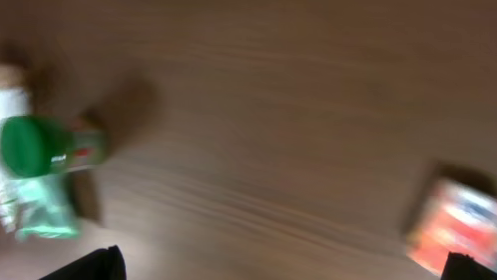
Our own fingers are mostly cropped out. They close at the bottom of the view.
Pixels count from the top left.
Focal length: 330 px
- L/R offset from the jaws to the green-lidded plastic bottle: 0.240 m to the left
